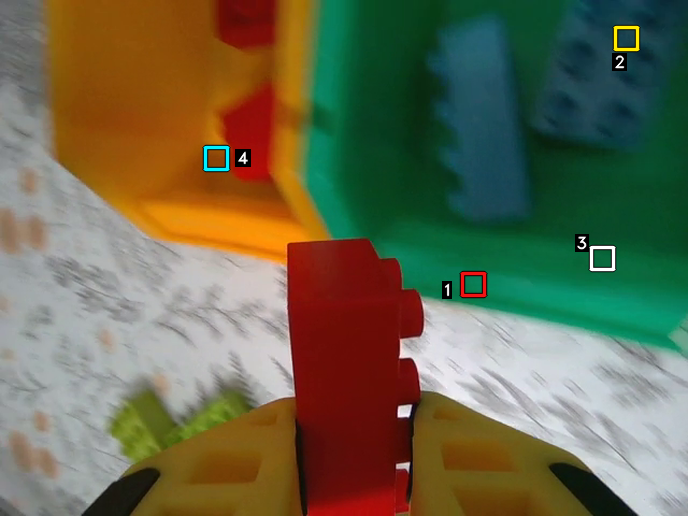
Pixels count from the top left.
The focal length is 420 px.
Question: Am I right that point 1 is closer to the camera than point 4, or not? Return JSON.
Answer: {"value": true}

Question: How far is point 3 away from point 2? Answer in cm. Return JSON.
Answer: {"value_cm": 6.7}

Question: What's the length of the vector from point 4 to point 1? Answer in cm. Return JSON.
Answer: {"value_cm": 15.6}

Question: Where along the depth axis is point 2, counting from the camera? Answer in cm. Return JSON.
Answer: {"value_cm": 12.5}

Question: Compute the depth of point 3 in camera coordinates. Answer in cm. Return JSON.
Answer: {"value_cm": 12.8}

